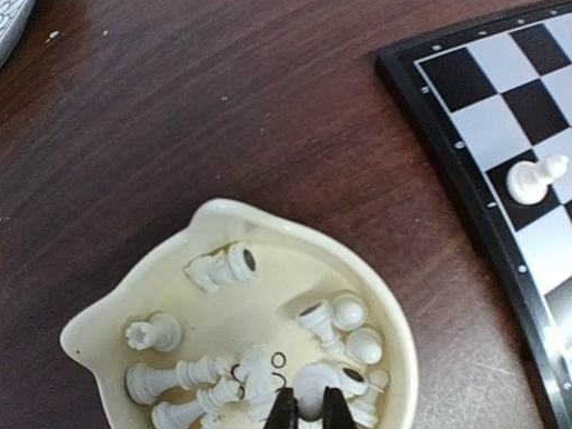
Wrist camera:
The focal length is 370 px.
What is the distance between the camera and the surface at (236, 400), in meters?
0.145
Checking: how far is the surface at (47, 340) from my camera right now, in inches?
7.0
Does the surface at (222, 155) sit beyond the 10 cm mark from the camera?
Yes
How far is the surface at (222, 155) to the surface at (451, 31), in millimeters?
138
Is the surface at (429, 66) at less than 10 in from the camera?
Yes
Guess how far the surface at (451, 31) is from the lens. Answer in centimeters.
16.8
